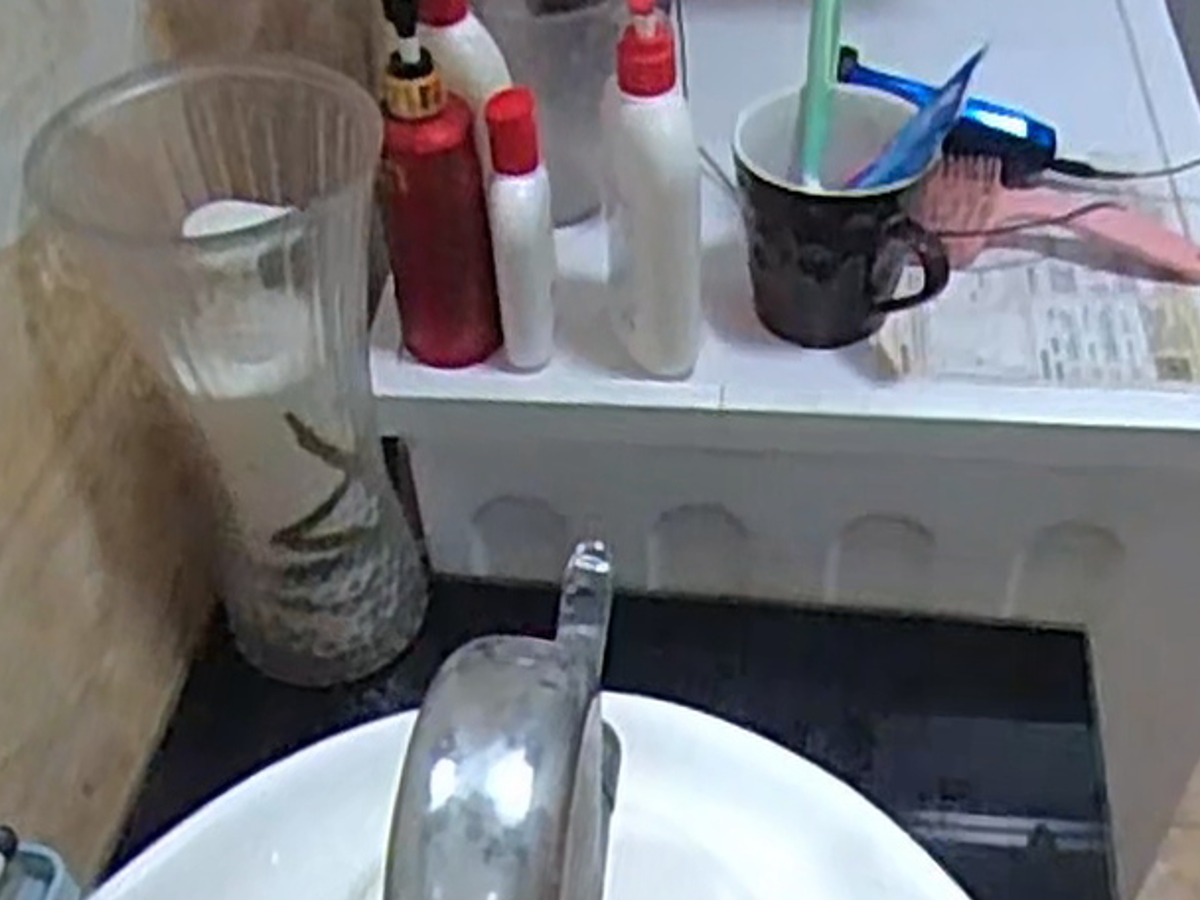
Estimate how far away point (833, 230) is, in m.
0.686
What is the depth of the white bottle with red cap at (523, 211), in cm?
70.5
